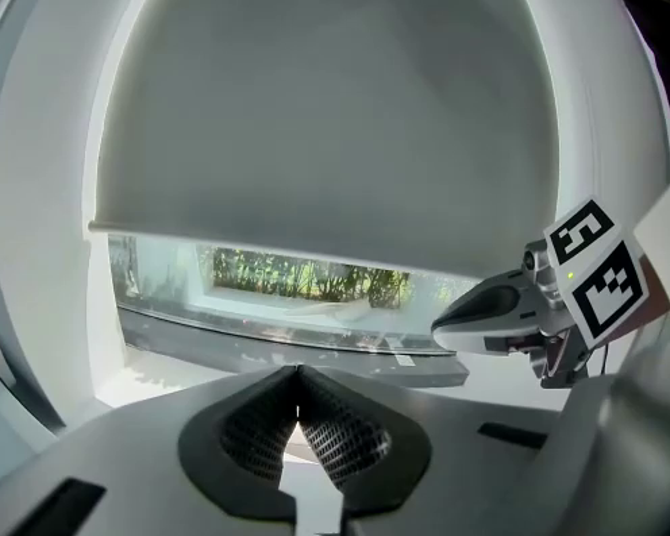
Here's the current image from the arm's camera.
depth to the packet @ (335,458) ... packet not found
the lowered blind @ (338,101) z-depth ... 202 mm
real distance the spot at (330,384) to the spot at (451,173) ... 280 mm
